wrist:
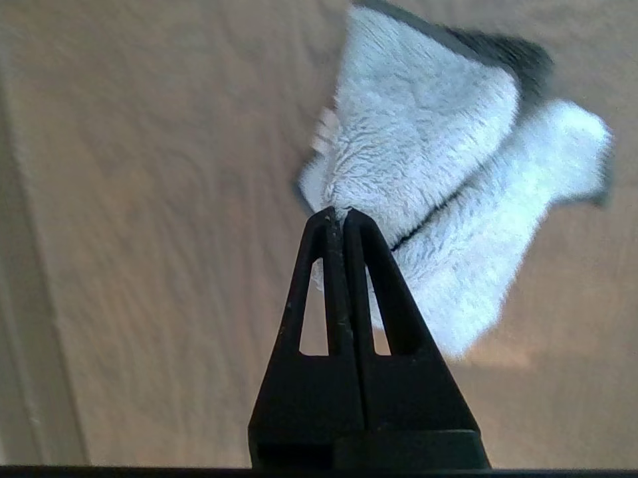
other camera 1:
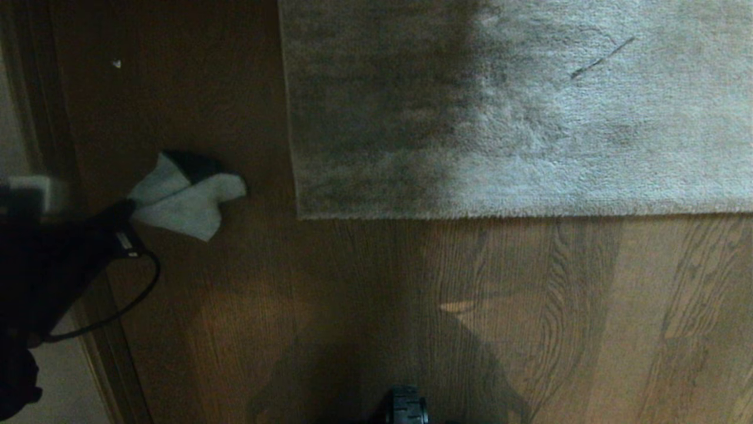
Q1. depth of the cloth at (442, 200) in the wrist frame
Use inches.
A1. 7.2

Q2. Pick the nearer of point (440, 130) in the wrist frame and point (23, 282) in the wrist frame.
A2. point (440, 130) in the wrist frame

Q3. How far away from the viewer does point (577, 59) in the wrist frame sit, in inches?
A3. 7.6

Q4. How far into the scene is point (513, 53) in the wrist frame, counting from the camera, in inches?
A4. 7.7

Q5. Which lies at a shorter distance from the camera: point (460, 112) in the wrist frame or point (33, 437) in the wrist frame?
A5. point (460, 112) in the wrist frame

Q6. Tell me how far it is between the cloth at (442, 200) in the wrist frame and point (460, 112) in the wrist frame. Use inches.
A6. 1.4

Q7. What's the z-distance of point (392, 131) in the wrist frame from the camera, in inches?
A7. 7.1

